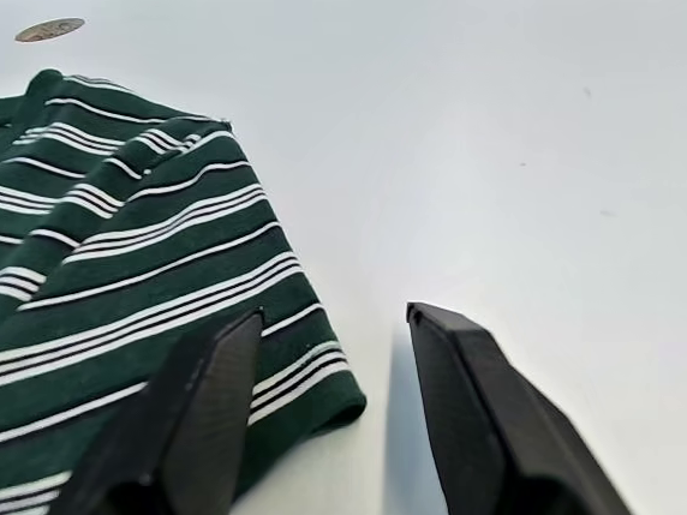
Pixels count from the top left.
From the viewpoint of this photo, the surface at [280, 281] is 0.12 meters away.
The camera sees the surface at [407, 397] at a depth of 0.10 meters.
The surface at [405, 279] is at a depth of 0.13 meters.
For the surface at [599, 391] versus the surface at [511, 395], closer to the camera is the surface at [511, 395].
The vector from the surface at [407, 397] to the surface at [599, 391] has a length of 0.05 meters.
